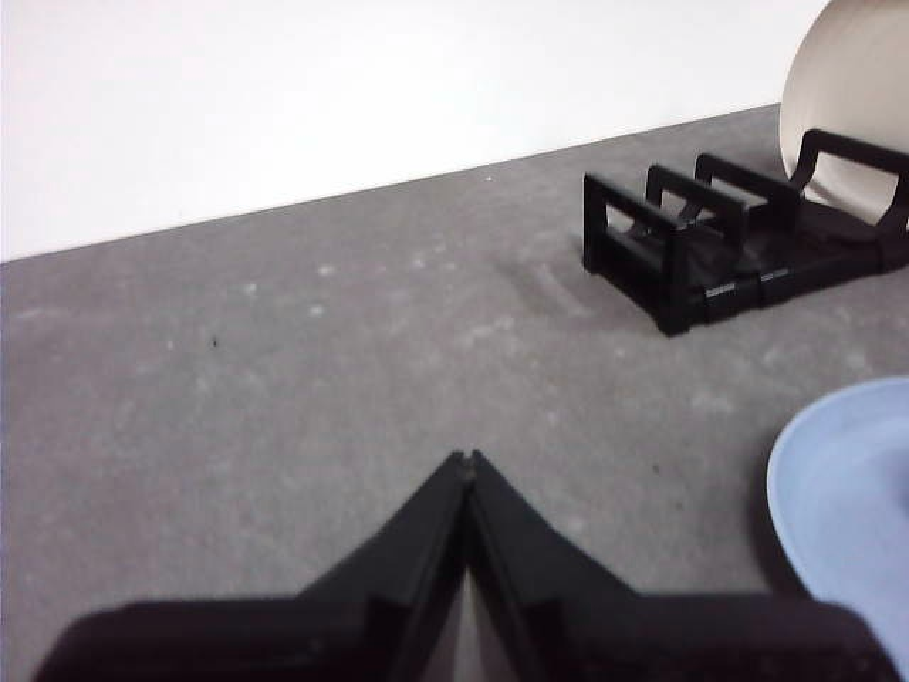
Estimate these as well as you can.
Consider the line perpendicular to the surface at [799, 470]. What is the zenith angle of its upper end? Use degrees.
46

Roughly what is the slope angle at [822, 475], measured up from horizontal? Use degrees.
23

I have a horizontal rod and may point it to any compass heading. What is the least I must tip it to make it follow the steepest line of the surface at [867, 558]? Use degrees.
1

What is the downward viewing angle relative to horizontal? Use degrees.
32

